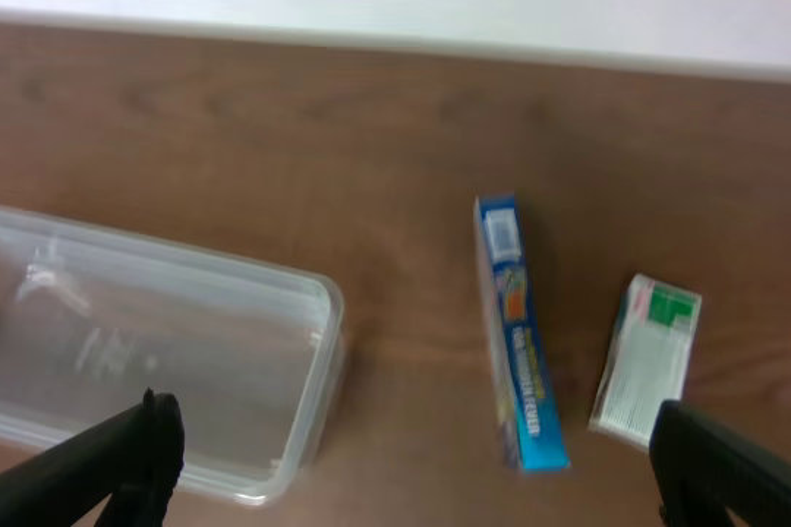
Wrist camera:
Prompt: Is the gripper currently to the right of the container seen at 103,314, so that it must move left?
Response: yes

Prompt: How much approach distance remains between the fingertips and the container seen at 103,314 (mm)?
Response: 267 millimeters

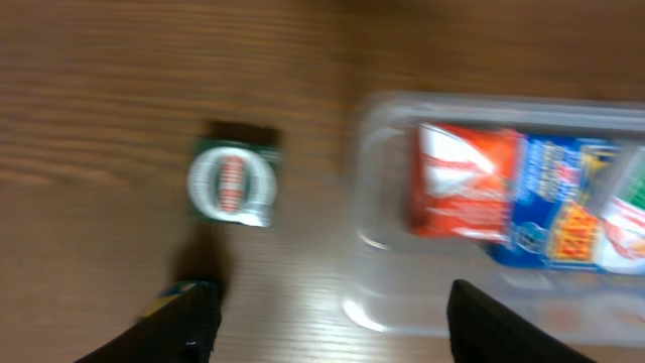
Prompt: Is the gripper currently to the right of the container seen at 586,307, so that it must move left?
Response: no

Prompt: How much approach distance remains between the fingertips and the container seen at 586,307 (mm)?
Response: 145 millimeters

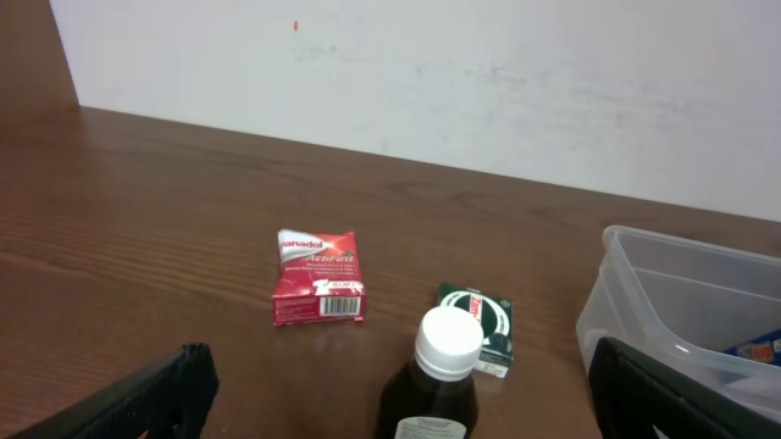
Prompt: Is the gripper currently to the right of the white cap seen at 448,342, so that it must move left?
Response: no

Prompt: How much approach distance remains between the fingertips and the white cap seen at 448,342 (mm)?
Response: 63 millimeters

